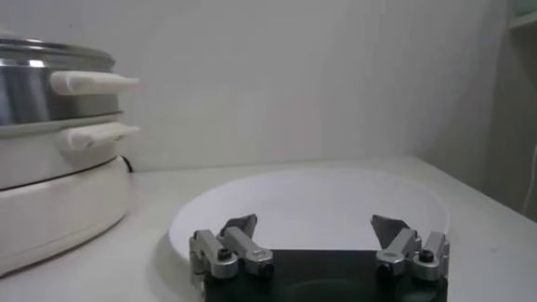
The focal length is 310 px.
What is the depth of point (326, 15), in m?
0.67
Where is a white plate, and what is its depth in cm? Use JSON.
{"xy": [314, 204], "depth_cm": 45.0}
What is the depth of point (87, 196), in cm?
35.9
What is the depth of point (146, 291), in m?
0.28
